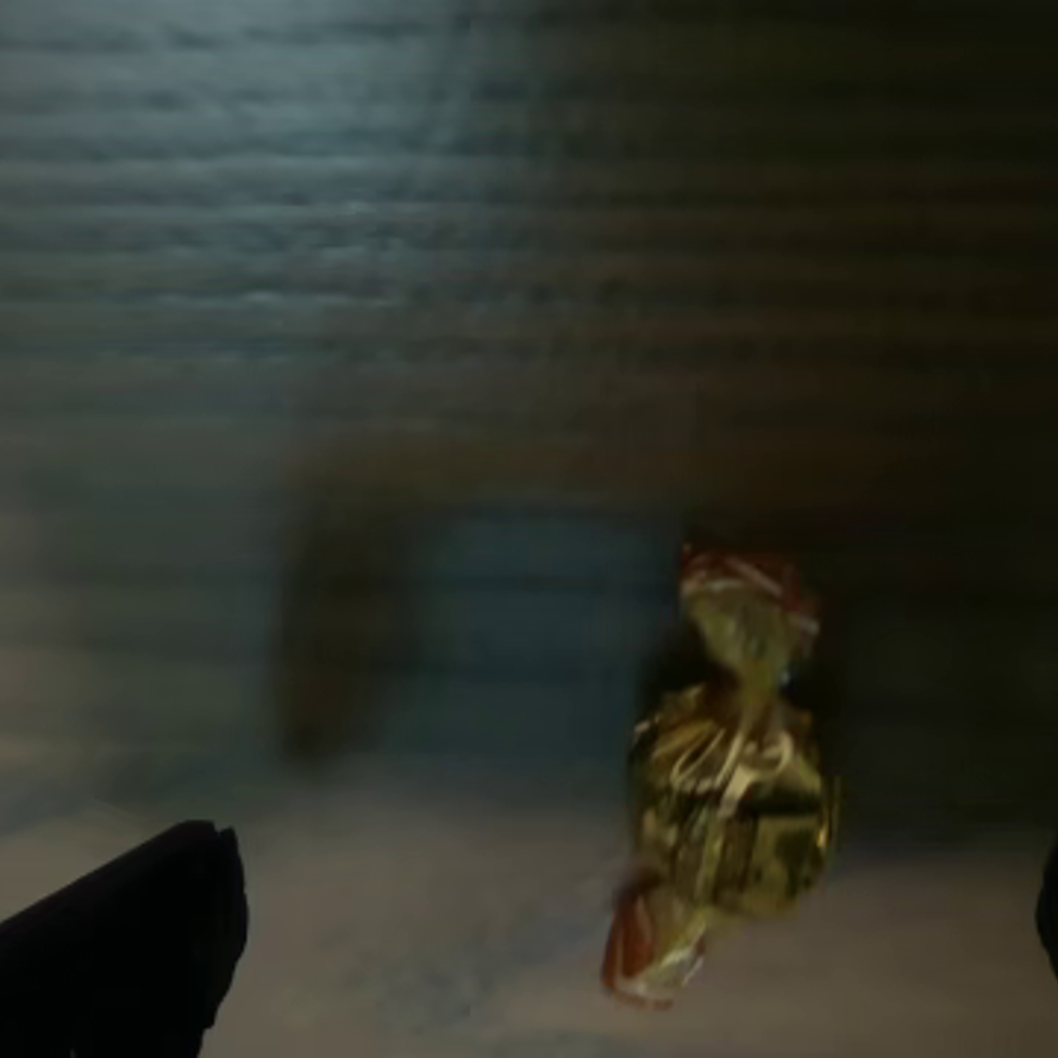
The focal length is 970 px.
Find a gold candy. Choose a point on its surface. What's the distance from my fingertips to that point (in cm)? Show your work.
Where the fingertips would meet: at (656, 834), depth ≈ 9.9 cm
Gold candy: at (730, 780), depth ≈ 9.2 cm
Forward = object depth - fingertip depth = 9.2 - 9.9 = -0.7 cm
Right of the fingertips ≈ 0.7 cm
Down from the fingertips ≈ -0.7 cm
Distance = √(forward² + right² + down²) = √((-0.7)² + 0.7² + (-0.7)²) = 1.2 cm
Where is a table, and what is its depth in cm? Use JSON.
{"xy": [160, 351], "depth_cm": 8.4}
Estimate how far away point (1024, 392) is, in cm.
8.6
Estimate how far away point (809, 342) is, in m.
0.08
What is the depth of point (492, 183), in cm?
7.9
